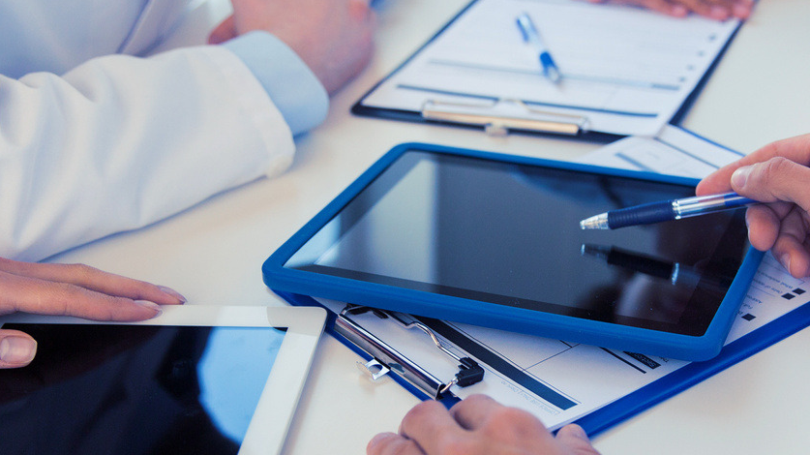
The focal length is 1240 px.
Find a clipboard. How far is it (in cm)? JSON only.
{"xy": [581, 62], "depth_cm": 92.7}
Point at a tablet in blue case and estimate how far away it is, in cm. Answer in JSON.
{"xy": [524, 252], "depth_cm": 67.1}
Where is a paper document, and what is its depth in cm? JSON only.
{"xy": [590, 368], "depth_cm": 61.9}
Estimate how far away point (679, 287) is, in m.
0.639
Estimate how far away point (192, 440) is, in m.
0.579
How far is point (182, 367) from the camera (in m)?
0.622
